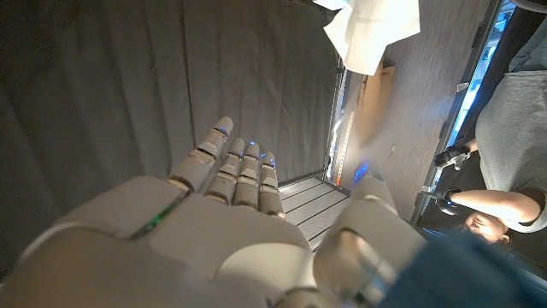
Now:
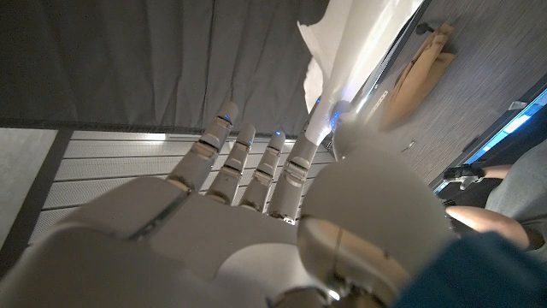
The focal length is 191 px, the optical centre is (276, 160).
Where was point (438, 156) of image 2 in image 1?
[421, 149]
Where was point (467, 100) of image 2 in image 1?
[421, 95]
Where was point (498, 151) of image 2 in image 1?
[468, 127]
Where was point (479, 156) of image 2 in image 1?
[456, 136]
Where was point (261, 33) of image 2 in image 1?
[235, 104]
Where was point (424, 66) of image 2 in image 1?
[375, 81]
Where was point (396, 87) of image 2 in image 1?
[359, 105]
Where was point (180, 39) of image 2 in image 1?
[165, 133]
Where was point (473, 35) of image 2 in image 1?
[401, 48]
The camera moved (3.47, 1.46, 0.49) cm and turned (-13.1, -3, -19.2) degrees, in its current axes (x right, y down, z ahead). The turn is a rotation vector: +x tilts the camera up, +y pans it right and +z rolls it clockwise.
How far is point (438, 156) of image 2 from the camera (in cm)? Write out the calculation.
Match in image 1: (421, 149)
Lens distortion: small
With the camera's turn undone = (421, 149) rotated by (13.1, 3, 19.2) degrees = (442, 157)
Parallax in x = 442 − 438 = 4 px, too small to triangulate
Estimated depth ≈ 157.0 cm
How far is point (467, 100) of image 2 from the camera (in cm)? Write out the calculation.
Match in image 1: (421, 95)
Lens distortion: small
With the camera's turn undone = (421, 95) rotated by (13.1, 3, 19.2) degrees = (473, 101)
Parallax in x = 473 − 467 = 6 px, too small to triangulate
Estimated depth ≈ 142.3 cm
